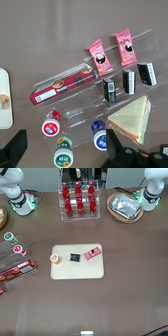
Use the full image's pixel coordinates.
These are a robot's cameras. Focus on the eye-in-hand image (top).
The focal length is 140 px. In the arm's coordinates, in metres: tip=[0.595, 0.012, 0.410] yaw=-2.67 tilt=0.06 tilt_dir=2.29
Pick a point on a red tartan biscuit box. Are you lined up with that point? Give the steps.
Red tartan biscuit box: at (64, 88)
Spot straight below the gripper: (72, 83)
Gap right in the picture ≈ -0.026 m
Gap up in the picture ≈ -0.019 m
Picture right, in the arm's axes = (cos(yaw), sin(yaw)) = (cos(-2.67), sin(-2.67)) = (-0.891, -0.454)
Picture up, in the arm's axes = (-sin(yaw), cos(yaw)) = (0.454, -0.891)
Move = gap right × picture right + gap up × picture up = -0.026 × (-0.891, -0.454) + (-0.019) × (0.454, -0.891) = (0.015, 0.029) m
Target = tip + move = (0.595, 0.012) + (0.015, 0.029) = (0.610, 0.041) m
Distance to move = √(0.015² + 0.029²) = 0.033 m
Lined up (within 0.02 m)? 0.033 ≥ 0.02, so no
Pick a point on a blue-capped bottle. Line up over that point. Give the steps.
Blue-capped bottle: at (99, 134)
Spot straight below the gripper: (72, 83)
Gap right in the picture ≈ 0.074 m
Gap up in the picture ≈ -0.123 m
Picture right, in the arm's axes = (cos(yaw), sin(yaw)) = (cos(-2.67), sin(-2.67)) = (-0.891, -0.454)
Picture up, in the arm's axes = (-sin(yaw), cos(yaw)) = (0.454, -0.891)
Move = gap right × picture right + gap up × picture up = 0.074 × (-0.891, -0.454) + (-0.123) × (0.454, -0.891) = (-0.122, 0.076) m
Target = tip + move = (0.595, 0.012) + (-0.122, 0.076) = (0.473, 0.088) m
Distance to move = √((-0.122)² + 0.076²) = 0.144 m
Lined up already (within 0.02 m)? 0.144 ≥ 0.02, so no
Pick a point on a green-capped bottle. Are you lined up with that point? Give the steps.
Green-capped bottle: at (63, 154)
Spot straight below the gripper: (72, 83)
Gap right in the picture ≈ -0.026 m
Gap up in the picture ≈ -0.179 m
Picture right, in the arm's axes = (cos(yaw), sin(yaw)) = (cos(-2.67), sin(-2.67)) = (-0.891, -0.454)
Picture up, in the arm's axes = (-sin(yaw), cos(yaw)) = (0.454, -0.891)
Move = gap right × picture right + gap up × picture up = -0.026 × (-0.891, -0.454) + (-0.179) × (0.454, -0.891) = (-0.058, 0.171) m
Target = tip + move = (0.595, 0.012) + (-0.058, 0.171) = (0.537, 0.183) m
Distance to move = √((-0.058)² + 0.171²) = 0.181 m
Lined up (within 0.02 m)? 0.181 ≥ 0.02, so no
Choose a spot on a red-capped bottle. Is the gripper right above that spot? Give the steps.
Red-capped bottle: at (50, 126)
Spot straight below the gripper: (72, 83)
Gap right in the picture ≈ -0.068 m
Gap up in the picture ≈ -0.127 m
Picture right, in the arm's axes = (cos(yaw), sin(yaw)) = (cos(-2.67), sin(-2.67)) = (-0.891, -0.454)
Picture up, in the arm's axes = (-sin(yaw), cos(yaw)) = (0.454, -0.891)
Move = gap right × picture right + gap up × picture up = -0.068 × (-0.891, -0.454) + (-0.127) × (0.454, -0.891) = (0.003, 0.144) m
Target = tip + move = (0.595, 0.012) + (0.003, 0.144) = (0.598, 0.156) m
Distance to move = √(0.003² + 0.144²) = 0.144 m
Lined up (within 0.02 m)? 0.144 ≥ 0.02, so no
